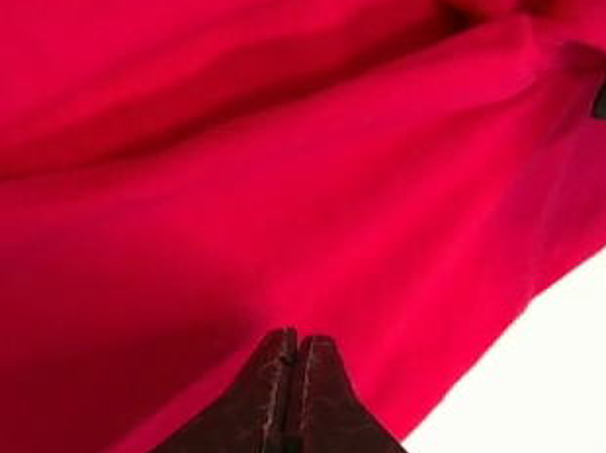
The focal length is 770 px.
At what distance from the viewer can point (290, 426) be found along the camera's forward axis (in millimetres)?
98

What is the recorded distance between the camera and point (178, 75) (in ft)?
0.43

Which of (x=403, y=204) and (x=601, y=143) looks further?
(x=601, y=143)

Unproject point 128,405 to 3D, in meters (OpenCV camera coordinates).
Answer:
(-0.032, 0.033, 0.140)

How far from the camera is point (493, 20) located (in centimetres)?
16.4

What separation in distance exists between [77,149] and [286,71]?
44mm

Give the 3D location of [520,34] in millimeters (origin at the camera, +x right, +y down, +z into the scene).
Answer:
(46, -40, 161)

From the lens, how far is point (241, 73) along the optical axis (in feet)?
0.46

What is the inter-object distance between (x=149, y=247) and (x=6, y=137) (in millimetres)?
32

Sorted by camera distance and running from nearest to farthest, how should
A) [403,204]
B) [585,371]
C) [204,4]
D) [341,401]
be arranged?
[341,401] < [204,4] < [403,204] < [585,371]

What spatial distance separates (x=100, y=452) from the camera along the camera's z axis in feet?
0.45

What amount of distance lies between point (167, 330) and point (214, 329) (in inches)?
0.43

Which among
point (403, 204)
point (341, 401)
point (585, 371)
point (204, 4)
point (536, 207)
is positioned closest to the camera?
point (341, 401)

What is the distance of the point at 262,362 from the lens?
125mm

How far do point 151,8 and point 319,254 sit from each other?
2.48 inches

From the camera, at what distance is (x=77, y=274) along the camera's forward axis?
12.7 cm

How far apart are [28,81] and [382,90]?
0.07m

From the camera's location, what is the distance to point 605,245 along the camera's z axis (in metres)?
0.26

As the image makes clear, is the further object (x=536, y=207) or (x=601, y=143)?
(x=601, y=143)

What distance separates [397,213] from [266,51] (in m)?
0.05

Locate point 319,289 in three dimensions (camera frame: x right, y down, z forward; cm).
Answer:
(0.4, 1.4, 16.6)

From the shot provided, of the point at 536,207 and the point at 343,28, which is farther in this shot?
the point at 536,207

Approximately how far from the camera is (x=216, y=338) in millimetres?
151
